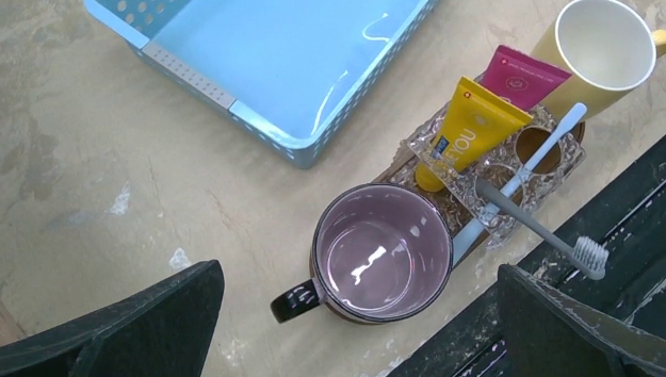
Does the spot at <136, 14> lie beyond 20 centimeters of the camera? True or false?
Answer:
True.
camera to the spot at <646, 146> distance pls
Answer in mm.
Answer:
The camera is 444 millimeters from the spot at <646, 146>.
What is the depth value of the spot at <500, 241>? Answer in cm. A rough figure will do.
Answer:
Depth: 31 centimeters.
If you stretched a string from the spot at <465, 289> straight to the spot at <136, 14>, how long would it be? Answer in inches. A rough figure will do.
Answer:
It's about 15 inches.
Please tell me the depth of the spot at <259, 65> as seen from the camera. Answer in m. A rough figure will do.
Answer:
I'd say 0.45 meters.
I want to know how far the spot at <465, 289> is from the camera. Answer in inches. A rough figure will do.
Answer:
The spot at <465, 289> sits about 16 inches away.
